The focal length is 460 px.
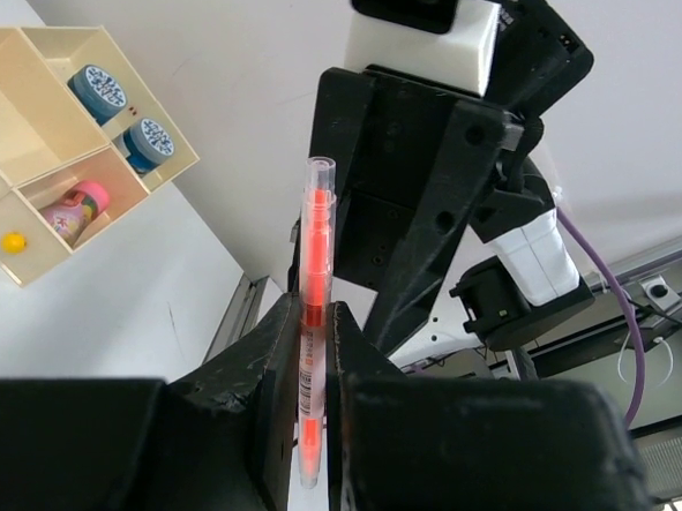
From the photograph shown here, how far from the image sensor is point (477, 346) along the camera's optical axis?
520 millimetres

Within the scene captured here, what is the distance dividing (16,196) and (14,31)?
0.223m

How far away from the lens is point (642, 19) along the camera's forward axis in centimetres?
63.4

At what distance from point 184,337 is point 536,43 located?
0.532 meters

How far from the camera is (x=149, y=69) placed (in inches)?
27.96

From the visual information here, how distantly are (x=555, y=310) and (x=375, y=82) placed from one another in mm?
379

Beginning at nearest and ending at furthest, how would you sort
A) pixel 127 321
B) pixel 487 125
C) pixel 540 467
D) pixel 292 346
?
pixel 540 467, pixel 292 346, pixel 487 125, pixel 127 321

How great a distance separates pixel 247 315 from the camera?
75.9 cm

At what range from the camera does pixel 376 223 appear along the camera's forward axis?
0.208m

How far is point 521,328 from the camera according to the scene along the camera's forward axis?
1.585 feet

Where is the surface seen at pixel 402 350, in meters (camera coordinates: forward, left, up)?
(0.540, -0.072, -0.113)

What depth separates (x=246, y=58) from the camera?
697 millimetres

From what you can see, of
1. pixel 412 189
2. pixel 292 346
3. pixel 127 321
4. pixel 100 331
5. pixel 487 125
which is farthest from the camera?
pixel 127 321

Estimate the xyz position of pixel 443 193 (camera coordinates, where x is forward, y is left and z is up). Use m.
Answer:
(0.172, -0.039, 0.024)

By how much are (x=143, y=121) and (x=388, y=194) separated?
1.731 ft

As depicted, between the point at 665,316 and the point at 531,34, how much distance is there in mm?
707

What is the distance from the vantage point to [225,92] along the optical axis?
723 millimetres

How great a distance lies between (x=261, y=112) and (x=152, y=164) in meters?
0.204

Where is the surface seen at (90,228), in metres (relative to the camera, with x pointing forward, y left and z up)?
(0.513, 0.288, 0.031)

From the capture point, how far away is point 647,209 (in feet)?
2.516

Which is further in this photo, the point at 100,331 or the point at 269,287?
the point at 269,287

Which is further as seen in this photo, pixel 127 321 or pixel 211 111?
pixel 211 111
